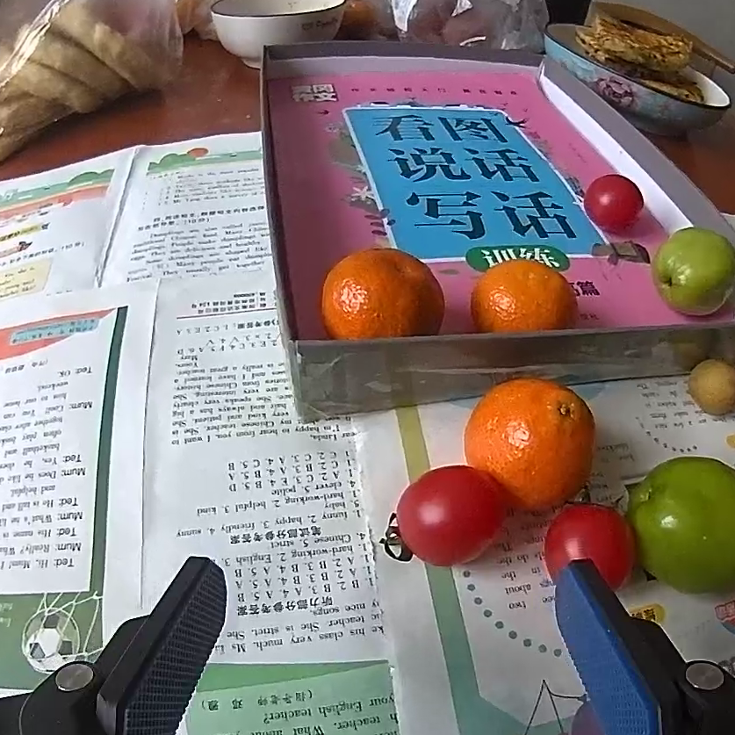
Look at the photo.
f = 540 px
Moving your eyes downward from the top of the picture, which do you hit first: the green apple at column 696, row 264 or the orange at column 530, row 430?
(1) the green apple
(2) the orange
1
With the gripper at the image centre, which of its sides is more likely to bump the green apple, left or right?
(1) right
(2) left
1
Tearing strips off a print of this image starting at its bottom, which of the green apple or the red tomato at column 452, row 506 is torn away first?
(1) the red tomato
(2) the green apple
1
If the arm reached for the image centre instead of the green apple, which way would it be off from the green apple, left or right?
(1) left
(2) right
1
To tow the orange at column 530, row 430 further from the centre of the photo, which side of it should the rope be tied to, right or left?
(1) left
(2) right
2
